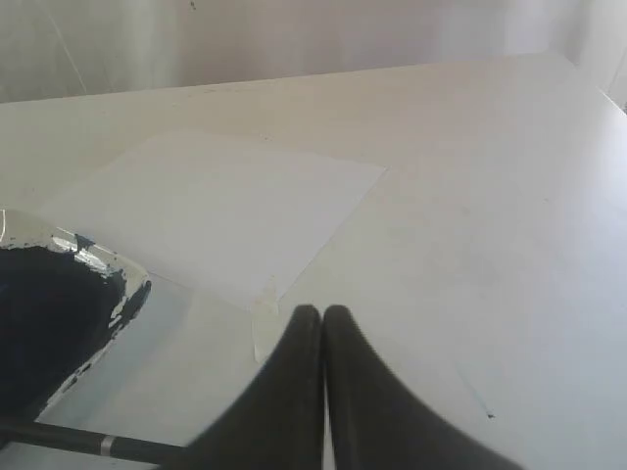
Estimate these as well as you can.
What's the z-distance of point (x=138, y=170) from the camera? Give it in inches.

21.2 in.

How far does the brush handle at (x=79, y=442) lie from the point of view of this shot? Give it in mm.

261 mm.

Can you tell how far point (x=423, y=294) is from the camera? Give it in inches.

13.3 in.

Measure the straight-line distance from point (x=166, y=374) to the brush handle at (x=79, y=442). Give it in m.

0.061 m.

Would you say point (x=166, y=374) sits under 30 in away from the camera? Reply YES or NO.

YES.

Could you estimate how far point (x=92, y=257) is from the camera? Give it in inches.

15.5 in.

